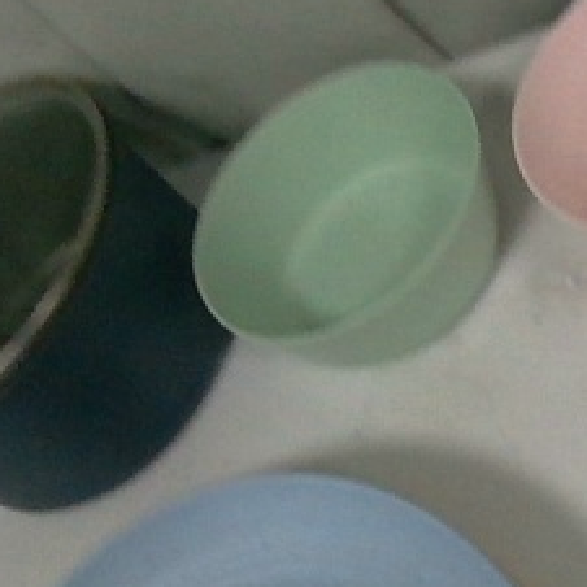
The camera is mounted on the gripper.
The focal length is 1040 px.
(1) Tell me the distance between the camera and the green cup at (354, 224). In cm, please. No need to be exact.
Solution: 41 cm
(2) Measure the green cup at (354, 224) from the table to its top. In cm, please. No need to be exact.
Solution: 5 cm
